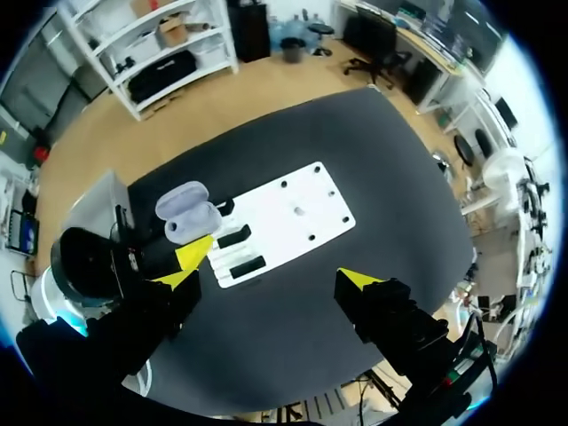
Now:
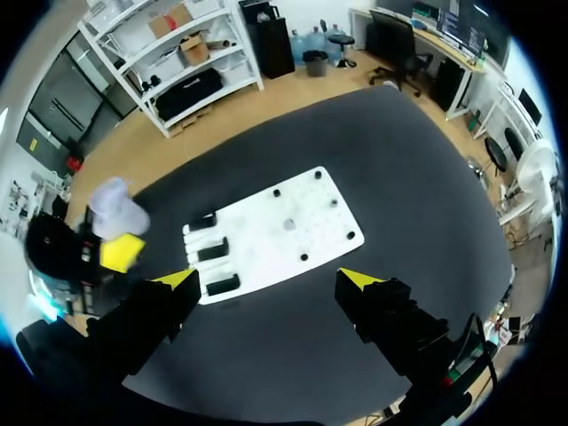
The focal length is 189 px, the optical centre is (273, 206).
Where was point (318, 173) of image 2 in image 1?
[317, 168]
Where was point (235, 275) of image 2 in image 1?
[260, 256]
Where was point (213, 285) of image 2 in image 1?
[236, 268]
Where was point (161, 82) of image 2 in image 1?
[135, 64]
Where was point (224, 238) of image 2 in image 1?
[245, 225]
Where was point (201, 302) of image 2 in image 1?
[222, 286]
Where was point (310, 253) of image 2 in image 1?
[316, 234]
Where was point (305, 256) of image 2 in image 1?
[313, 237]
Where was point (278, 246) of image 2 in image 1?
[290, 229]
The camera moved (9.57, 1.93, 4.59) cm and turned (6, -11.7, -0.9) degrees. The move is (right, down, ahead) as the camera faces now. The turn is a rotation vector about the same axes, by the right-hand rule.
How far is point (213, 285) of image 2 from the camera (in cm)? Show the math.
Match in image 1: (236, 268)
Lens distortion: too large to triangulate
Depth by eye ≈ 26.9 cm
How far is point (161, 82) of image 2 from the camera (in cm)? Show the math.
Match in image 1: (135, 64)
Lens distortion: too large to triangulate
Depth by eye ≈ 123.9 cm
